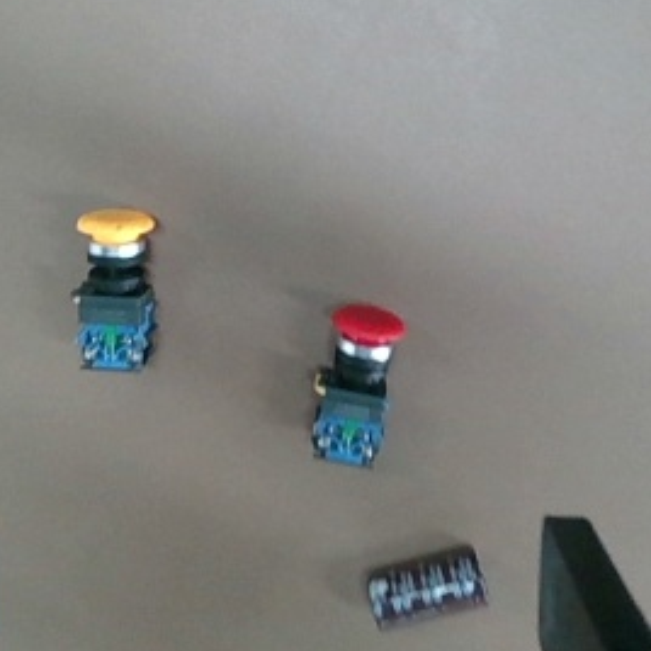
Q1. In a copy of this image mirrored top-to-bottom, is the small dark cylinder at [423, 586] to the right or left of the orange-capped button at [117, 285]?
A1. right

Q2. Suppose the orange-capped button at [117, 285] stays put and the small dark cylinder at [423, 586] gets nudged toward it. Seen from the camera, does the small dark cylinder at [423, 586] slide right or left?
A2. left

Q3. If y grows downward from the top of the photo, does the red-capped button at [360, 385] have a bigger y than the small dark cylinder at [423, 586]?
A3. no

